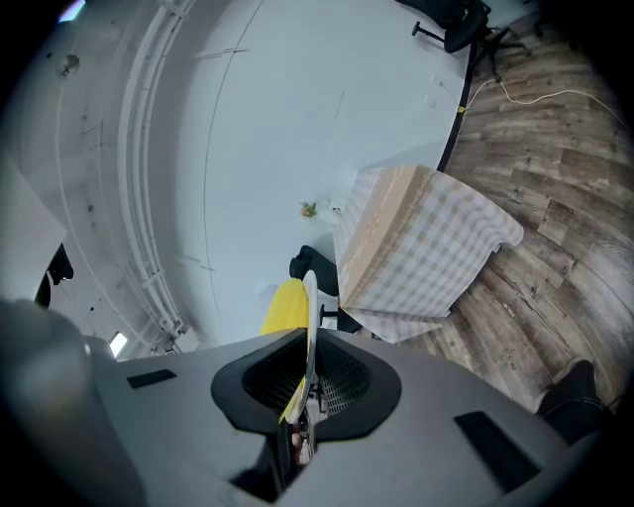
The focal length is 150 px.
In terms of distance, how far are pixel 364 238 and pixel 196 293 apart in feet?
9.452

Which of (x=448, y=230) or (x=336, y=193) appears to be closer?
(x=448, y=230)

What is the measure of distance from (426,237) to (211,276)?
242.4 cm

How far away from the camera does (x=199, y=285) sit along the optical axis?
202.5 centimetres

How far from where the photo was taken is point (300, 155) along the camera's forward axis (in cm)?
108.5

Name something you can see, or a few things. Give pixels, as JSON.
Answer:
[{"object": "corn", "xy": [284, 305]}]

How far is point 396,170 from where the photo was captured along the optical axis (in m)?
0.461

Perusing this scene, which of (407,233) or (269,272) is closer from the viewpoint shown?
(407,233)

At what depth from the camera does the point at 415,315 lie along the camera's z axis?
0.628 m

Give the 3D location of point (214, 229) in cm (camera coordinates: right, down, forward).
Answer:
(-117.0, -26.0, 149.3)

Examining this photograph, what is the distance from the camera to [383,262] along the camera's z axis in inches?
19.67

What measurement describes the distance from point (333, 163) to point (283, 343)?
50.61 inches

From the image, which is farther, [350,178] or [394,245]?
[350,178]

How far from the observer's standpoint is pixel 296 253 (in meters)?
1.571

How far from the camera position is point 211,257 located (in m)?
1.707

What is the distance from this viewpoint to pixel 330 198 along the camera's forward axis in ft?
3.793

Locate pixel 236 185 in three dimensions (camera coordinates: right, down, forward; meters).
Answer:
(-0.763, -0.626, 1.236)

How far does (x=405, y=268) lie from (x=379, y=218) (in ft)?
0.692
